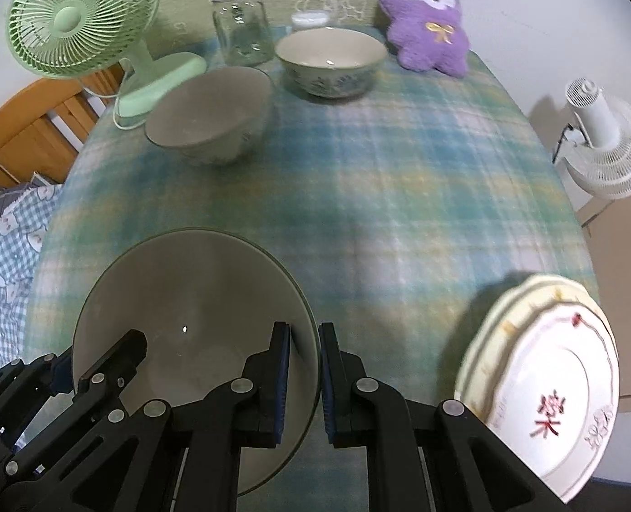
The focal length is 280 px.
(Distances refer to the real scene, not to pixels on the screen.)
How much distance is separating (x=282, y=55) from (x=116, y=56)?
0.221 metres

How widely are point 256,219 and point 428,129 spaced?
0.718 feet

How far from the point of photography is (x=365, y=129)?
280 mm

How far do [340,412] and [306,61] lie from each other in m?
0.351

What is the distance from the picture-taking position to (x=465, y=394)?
5.61 inches

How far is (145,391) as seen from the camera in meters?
0.128

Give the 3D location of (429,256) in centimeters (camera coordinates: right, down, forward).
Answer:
(9.5, 0.0, 22.1)

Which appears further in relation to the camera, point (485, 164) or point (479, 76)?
point (479, 76)

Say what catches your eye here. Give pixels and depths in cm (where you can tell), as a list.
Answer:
- white patterned bowl (331, 59): 28.8 cm
- wide grey bowl (194, 285): 14.3 cm
- white fan (608, 145)

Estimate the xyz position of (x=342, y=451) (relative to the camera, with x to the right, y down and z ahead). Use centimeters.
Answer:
(2.1, 14.1, 16.5)

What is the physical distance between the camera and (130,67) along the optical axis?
39.3cm

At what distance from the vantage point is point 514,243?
0.223m

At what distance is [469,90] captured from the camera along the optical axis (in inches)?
12.54

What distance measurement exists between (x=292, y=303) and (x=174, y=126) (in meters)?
0.233

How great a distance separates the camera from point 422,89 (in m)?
0.314

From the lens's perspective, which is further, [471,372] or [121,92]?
[121,92]

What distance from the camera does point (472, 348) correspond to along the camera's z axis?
0.157 m

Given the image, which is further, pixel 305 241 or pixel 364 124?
pixel 364 124
